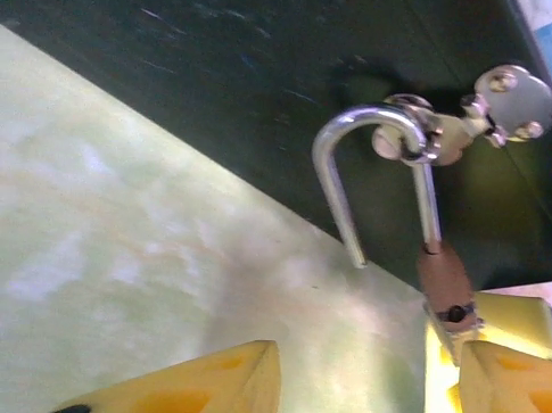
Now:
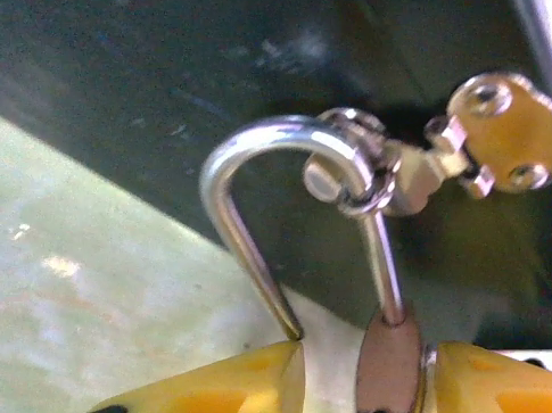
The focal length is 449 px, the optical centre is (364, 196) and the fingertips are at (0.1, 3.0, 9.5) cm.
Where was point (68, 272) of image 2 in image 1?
[197, 228]
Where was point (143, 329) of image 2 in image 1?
[245, 270]
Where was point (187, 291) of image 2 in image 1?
[270, 245]
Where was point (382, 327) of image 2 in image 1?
[427, 256]
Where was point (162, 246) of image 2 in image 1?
[251, 210]
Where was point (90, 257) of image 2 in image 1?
[209, 218]
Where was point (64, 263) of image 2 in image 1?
[193, 221]
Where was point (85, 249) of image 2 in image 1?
[206, 212]
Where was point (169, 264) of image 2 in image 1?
[257, 224]
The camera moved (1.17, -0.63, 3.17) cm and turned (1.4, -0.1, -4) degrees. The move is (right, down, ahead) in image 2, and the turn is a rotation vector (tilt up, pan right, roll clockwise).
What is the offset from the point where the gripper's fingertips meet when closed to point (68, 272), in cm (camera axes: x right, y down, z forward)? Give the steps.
Match in image 1: (197, 228)
Lens distortion: small
With the camera's turn undone = (197, 228) rotated by (-1.4, 0.1, 4) degrees = (195, 227)
Shift in x = 195 − 68 = 127 px
Pixels from centre = 195 − 364 = -169 px
Depth = (focal length × move right − pixels from centre × move ahead) / shift = (449 × 1.17 − (-169) × 3.17) / 127 = (525.33 − (-535.73)) / 127 = 1061.06 / 127 = 8.4 cm
Right of the camera = (x − centre x) × depth / focal length = (68 − 364) × 8.4 / 449 = -5.5 cm
Down from the camera = (y − centre y) × depth / focal length = (272 − 196) × 8.4 / 449 = 1.4 cm
From the fingertips = (right, down, depth) − fingertips = (-5.5, 1.4, 8.4) − (0.1, 3.0, 9.5) = (-5.6, -1.6, -1.1) cm
Between the fingers? no
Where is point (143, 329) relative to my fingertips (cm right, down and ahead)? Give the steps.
Match in image 1: (245, 270)
Lens distortion: small
With the camera's turn undone = (245, 270) rotated by (-1.4, 0.1, 4) degrees = (240, 273)
Shift in x = 240 − 143 = 97 px
Pixels from centre = 240 − 364 = -124 px
Depth = (focal length × move right − pixels from centre × move ahead) / shift = (449 × 1.17 − (-124) × 3.17) / 97 = (525.33 − (-393.08)) / 97 = 918.41 / 97 = 9.5 cm
Right of the camera = (x − centre x) × depth / focal length = (143 − 364) × 9.5 / 449 = -4.7 cm
Down from the camera = (y − centre y) × depth / focal length = (329 − 196) × 9.5 / 449 = 2.8 cm
From the fingertips = (right, down, depth) − fingertips = (-4.7, 2.8, 9.5) − (0.1, 3.0, 9.5) = (-4.8, -0.2, 0.0) cm
Between the fingers? maybe
